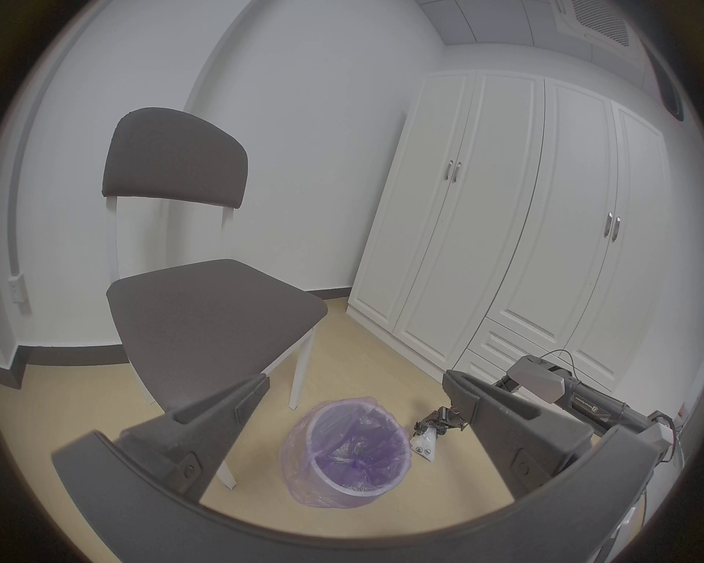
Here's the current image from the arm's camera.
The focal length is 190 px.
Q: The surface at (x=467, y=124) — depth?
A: It's about 27.7in away.
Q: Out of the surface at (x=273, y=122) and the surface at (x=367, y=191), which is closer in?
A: the surface at (x=273, y=122)
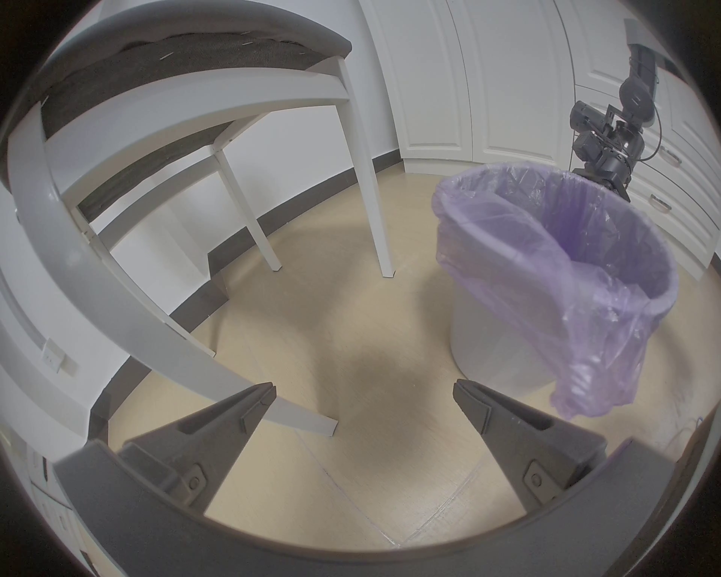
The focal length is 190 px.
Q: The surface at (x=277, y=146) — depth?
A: It's about 27.3in away.
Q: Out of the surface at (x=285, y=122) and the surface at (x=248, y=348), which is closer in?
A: the surface at (x=248, y=348)
